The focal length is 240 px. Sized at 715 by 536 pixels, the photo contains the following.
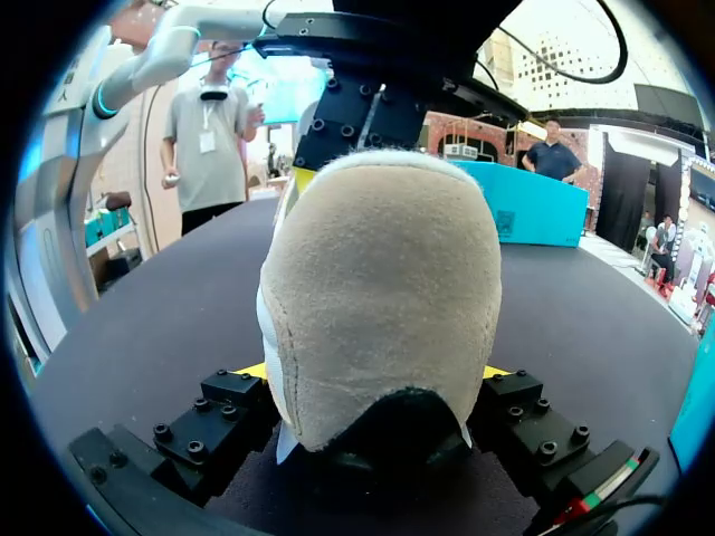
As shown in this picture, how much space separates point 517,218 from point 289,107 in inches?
56.44

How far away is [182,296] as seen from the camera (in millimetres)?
205

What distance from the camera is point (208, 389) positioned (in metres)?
0.061

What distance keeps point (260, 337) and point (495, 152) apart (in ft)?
21.457

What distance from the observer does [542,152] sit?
1671 mm

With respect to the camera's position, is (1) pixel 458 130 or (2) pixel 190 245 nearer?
(2) pixel 190 245

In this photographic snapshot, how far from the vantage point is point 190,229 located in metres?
0.858

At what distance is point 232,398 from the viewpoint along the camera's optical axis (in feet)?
0.200

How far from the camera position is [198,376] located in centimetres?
11.8

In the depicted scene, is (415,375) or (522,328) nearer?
(415,375)

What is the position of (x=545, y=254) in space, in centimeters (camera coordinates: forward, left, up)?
(34.6, -31.6, 3.8)

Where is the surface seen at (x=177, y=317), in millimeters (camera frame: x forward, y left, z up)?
(171, 195, -43)

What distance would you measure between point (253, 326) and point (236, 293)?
0.225 ft

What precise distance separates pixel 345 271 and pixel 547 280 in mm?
316

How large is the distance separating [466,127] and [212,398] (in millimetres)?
6611

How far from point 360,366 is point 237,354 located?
0.138m

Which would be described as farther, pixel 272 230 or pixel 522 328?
pixel 272 230

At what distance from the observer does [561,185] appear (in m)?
0.333

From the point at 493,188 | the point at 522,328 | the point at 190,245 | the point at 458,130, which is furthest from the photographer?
the point at 458,130

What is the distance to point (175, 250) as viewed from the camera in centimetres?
33.8

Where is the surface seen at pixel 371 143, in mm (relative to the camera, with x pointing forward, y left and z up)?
(80, 1, 50)

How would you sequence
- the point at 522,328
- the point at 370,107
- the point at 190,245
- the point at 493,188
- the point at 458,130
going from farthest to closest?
the point at 458,130 → the point at 190,245 → the point at 493,188 → the point at 522,328 → the point at 370,107

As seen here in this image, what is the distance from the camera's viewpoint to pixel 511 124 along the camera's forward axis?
0.285ft
